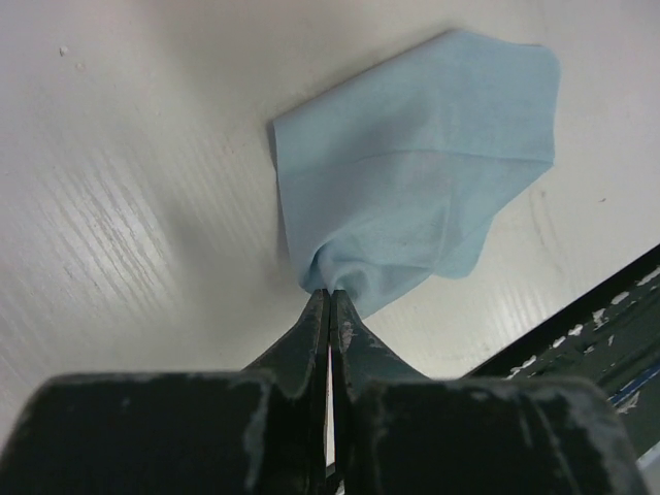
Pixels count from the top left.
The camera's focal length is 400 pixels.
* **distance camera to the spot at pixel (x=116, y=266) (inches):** 5
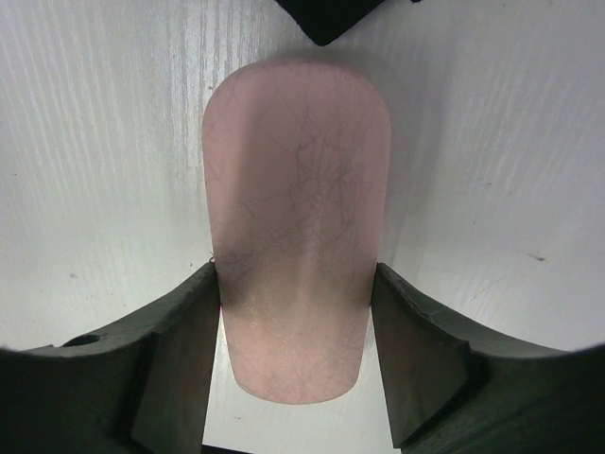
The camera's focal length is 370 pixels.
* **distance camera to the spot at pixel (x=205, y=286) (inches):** 5
